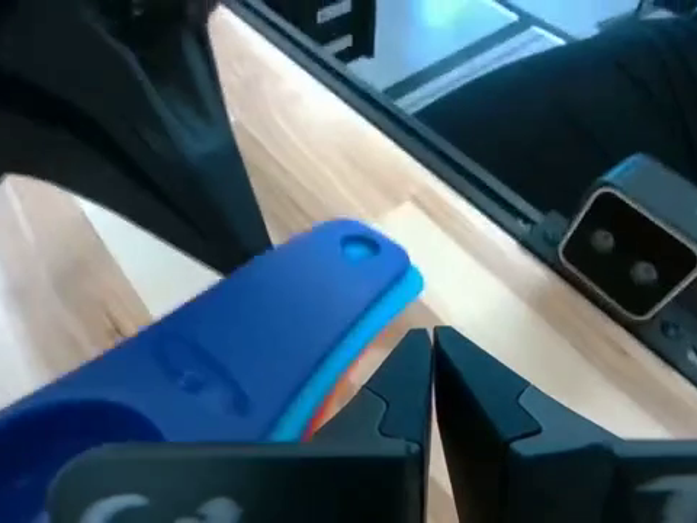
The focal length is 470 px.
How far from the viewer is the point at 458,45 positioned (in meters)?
1.643

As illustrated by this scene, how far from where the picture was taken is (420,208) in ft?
0.734

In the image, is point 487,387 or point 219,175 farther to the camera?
point 219,175

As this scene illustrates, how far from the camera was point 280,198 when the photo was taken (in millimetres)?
227

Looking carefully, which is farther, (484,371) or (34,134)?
(34,134)

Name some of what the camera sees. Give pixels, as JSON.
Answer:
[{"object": "blue top handle", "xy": [282, 311]}]

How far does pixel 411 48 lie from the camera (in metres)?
1.628

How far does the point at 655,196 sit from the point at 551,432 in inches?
5.22

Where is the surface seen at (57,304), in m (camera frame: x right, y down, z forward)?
(-0.116, 0.017, 0.197)

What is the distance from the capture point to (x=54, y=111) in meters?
0.133

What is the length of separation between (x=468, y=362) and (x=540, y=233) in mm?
147

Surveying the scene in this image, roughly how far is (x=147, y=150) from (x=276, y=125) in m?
0.131

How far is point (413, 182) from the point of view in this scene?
234mm

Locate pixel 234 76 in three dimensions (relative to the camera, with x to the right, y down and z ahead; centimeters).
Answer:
(-6.7, -10.9, 28.3)

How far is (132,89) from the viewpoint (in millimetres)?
126

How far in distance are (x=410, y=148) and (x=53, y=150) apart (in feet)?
0.521

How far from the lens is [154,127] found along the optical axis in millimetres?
131
